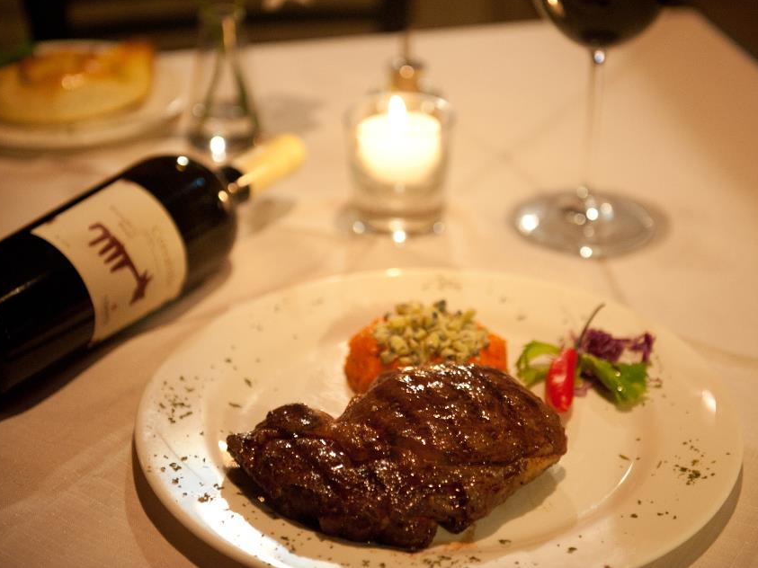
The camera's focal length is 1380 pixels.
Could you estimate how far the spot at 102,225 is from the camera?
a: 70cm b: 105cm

a: 70cm

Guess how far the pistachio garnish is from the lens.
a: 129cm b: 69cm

b: 69cm

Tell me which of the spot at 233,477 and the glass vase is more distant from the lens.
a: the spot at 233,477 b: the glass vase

b: the glass vase

